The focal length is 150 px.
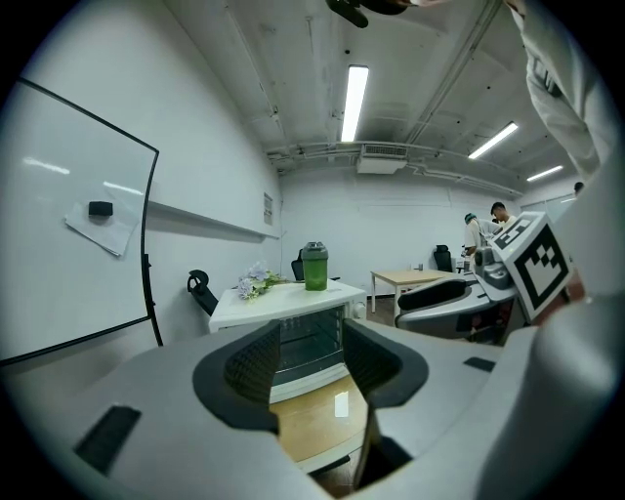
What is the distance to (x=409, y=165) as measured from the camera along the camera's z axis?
106.13 inches

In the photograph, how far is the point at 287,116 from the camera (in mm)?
1939

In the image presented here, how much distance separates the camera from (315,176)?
11.296 ft

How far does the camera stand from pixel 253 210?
2.148 m

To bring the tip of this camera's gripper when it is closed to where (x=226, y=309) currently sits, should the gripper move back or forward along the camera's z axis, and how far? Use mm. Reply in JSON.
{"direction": "forward", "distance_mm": 205}

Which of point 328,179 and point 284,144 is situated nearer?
point 284,144

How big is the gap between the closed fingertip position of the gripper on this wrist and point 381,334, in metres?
0.048

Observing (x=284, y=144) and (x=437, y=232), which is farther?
(x=437, y=232)

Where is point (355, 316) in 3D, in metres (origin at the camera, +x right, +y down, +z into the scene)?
(0.131, 0.202, 0.398)

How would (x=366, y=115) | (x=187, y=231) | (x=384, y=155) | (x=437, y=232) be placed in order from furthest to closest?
(x=437, y=232), (x=384, y=155), (x=366, y=115), (x=187, y=231)

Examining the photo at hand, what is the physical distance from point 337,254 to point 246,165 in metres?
2.490

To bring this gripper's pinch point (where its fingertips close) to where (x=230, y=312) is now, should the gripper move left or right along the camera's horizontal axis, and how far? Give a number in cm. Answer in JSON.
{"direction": "left", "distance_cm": 19.3}

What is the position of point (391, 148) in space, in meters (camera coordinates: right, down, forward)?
(1.627, -2.018, 2.447)

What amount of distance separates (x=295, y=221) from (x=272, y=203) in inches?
27.56

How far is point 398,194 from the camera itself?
10.485 ft

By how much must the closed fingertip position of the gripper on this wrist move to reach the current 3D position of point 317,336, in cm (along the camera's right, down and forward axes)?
(2.1, 32.0, 45.5)

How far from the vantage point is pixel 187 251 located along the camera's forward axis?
108.4 centimetres

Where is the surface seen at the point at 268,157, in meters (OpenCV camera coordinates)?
(-0.886, -1.868, 2.704)

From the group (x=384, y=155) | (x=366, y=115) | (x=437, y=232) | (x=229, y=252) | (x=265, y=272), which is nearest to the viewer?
(x=265, y=272)

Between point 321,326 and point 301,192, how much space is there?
338.7 cm

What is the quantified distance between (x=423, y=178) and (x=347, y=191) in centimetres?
217.2

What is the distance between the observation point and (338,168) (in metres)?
3.378

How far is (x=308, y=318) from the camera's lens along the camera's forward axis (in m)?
0.605

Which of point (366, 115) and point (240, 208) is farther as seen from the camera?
point (366, 115)

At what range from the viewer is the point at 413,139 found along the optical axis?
227.7 cm

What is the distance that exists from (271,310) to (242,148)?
2.260 m

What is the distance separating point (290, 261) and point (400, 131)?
3.748m
